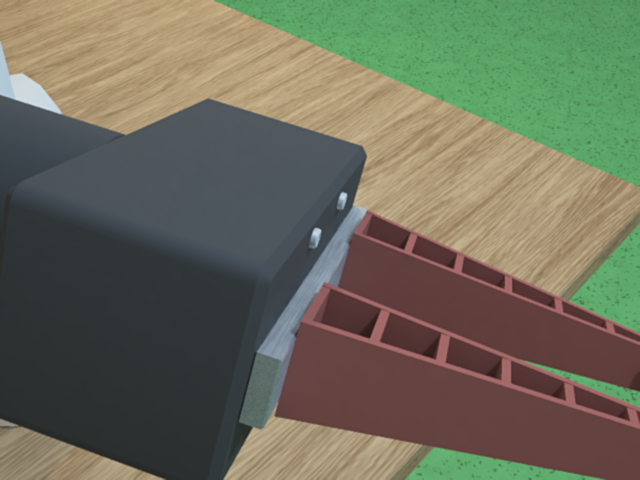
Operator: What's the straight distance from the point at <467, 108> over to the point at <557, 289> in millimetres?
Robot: ~2021 mm.
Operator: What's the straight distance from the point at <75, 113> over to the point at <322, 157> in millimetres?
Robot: ~808 mm.
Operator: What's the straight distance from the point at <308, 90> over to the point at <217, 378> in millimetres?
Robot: ~901 mm.
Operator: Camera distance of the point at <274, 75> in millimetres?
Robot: ~1074 mm.
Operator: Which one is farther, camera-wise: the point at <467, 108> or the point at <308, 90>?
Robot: The point at <467, 108>.
